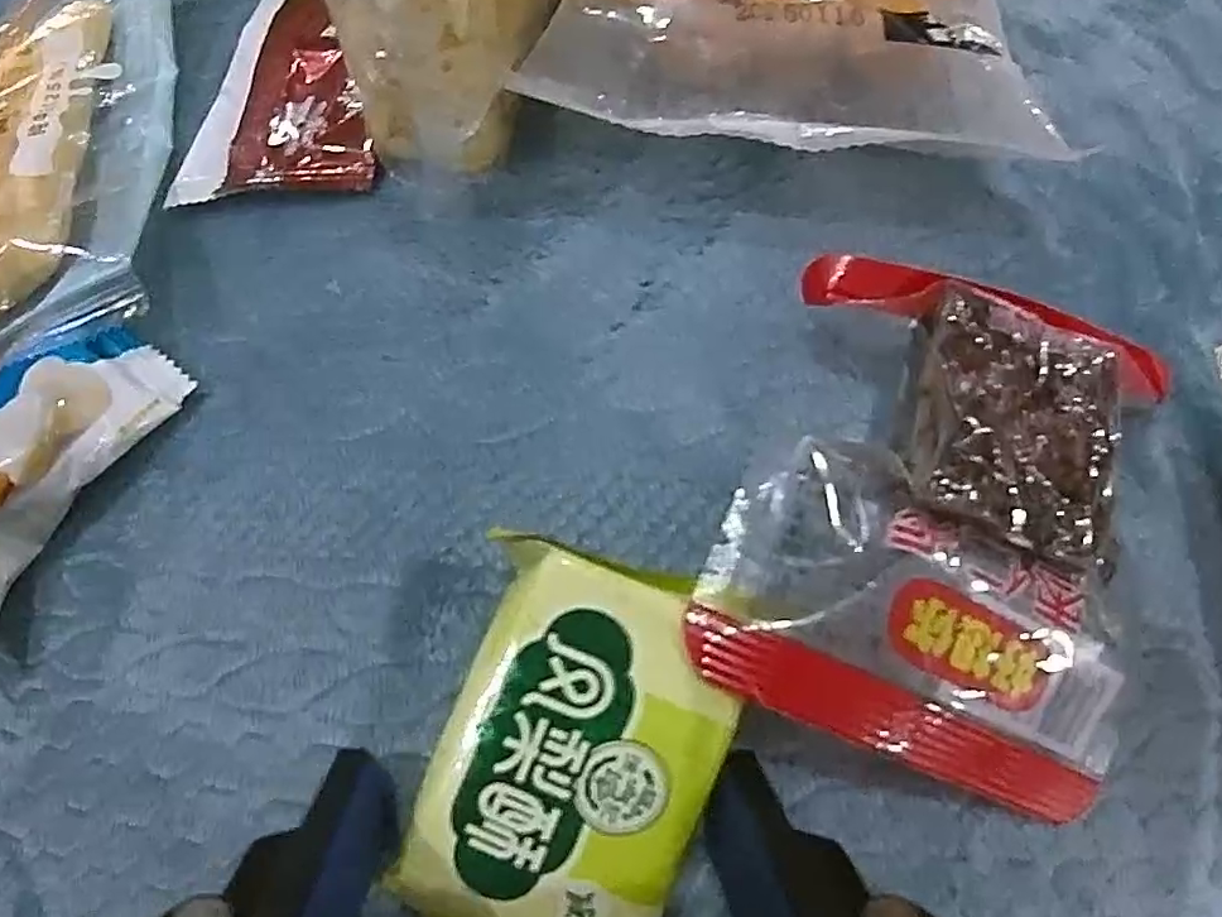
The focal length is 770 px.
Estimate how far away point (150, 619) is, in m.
0.137
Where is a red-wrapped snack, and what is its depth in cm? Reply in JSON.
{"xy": [285, 125], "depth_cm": 14.9}
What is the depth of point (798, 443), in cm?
11.7
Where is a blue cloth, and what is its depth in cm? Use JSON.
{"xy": [573, 342], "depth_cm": 13.7}
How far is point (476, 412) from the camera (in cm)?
13.7
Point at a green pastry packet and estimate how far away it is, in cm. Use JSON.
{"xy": [580, 753], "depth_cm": 10.9}
